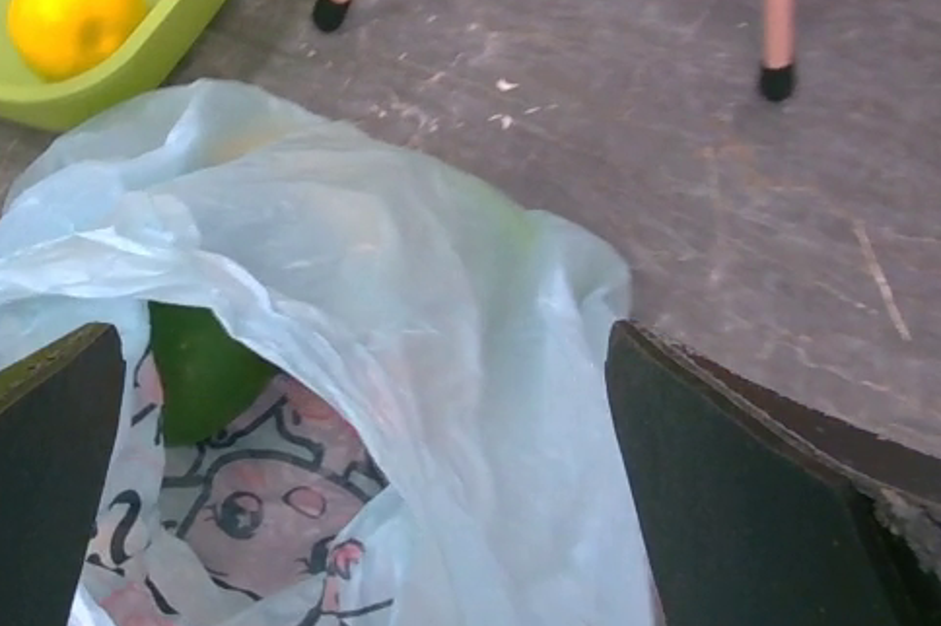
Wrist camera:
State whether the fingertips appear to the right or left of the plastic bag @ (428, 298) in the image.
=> Left
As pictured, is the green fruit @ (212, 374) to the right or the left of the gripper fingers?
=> Left
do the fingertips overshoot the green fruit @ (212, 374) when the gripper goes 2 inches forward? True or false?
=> False
